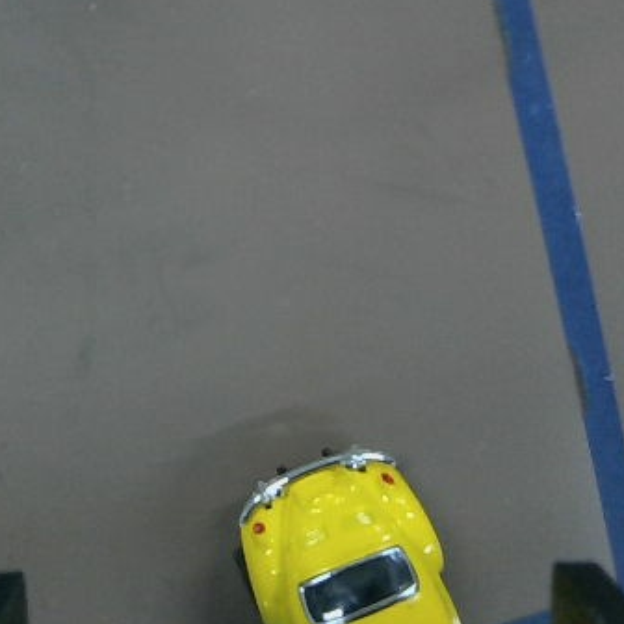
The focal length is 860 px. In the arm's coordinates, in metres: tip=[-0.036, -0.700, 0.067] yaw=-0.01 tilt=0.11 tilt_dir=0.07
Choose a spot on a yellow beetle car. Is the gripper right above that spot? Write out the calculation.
Yellow beetle car: pixel (340, 548)
Going straight down, the gripper lands at: (248, 502)
Error right in the picture ≈ 0.019 m
Error up in the picture ≈ -0.008 m
Picture right, in the arm's axes = (cos(yaw), sin(yaw)) = (cos(-0.01), sin(-0.01)) = (1.000, -0.010)
Picture up, in the arm's axes = (-sin(yaw), cos(yaw)) = (0.010, 1.000)
Move = error right * picture right + error up * picture up = 0.019 * (1.000, -0.010) + (-0.008) * (0.010, 1.000) = (0.019, -0.008) m
Target = tip + move = (-0.036, -0.700) + (0.019, -0.008) = (-0.017, -0.708) m
Length of the move = sqrt(0.019^2 + (-0.008)^2) = 0.021 m
Lined up (within 0.02 m)? 0.021 >= 0.02, so no
